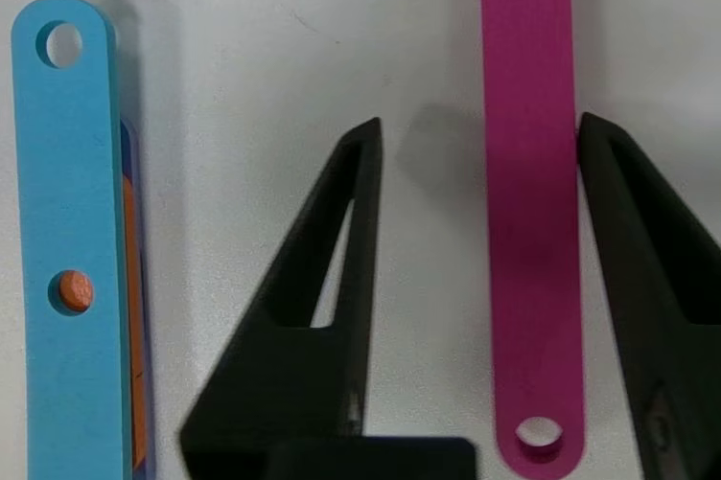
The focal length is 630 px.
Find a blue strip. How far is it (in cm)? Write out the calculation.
Pixel: (67, 121)
Edge pixels: (21, 246), (122, 242)
Apparent size = √((122 − 21)² + (246 − 242)²) = 101 px
Physical size ≈ 2.1 cm
Depth = focal length × physical size ÷ apparent size = 630 × 2.1 ÷ 101 = 13.1 cm
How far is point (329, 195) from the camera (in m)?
0.12
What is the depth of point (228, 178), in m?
0.14
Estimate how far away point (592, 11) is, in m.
0.13
